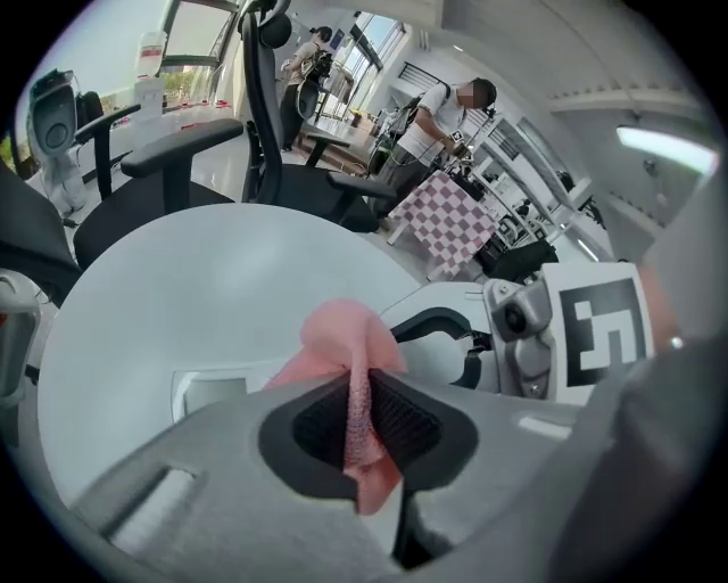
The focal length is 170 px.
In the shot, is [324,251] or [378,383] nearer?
[378,383]

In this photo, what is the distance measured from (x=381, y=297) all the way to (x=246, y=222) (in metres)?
0.20

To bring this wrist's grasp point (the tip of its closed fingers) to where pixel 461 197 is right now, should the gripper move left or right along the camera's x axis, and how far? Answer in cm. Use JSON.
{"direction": "right", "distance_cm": 69.4}

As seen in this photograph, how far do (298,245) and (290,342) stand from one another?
120 mm

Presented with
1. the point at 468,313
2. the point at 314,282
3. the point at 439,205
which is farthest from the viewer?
the point at 439,205

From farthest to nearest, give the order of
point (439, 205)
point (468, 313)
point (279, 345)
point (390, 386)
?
point (439, 205), point (279, 345), point (468, 313), point (390, 386)

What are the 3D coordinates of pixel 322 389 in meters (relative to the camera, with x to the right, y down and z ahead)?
(-0.021, 0.052, 0.078)

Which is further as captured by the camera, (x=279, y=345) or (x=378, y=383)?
(x=279, y=345)

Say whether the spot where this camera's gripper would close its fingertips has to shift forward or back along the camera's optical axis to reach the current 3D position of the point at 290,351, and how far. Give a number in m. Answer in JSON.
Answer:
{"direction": "forward", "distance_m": 0.025}

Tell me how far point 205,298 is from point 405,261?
1563 millimetres

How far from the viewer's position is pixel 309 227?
9.08 inches

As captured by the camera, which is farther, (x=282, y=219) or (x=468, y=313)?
(x=282, y=219)

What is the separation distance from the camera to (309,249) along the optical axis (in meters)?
0.21

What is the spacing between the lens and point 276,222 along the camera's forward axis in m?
0.21

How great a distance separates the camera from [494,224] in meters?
1.03

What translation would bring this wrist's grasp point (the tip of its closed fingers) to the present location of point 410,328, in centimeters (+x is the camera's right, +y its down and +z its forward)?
(2.7, -2.2, 1.5)

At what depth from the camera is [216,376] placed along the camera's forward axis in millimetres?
94

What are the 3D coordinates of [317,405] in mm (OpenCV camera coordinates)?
(-21, 55, 69)

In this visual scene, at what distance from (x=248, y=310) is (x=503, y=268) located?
1753 millimetres

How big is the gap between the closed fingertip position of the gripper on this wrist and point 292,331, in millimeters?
81

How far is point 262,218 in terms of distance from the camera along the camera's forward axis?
0.20 metres

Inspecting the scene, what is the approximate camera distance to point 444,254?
1332 mm

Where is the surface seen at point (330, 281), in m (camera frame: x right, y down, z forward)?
(-0.038, -0.006, 0.196)

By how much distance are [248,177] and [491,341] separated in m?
0.77

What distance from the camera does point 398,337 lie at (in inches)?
5.07

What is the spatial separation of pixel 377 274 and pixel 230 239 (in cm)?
18.8

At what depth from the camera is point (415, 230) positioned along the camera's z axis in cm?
136.2
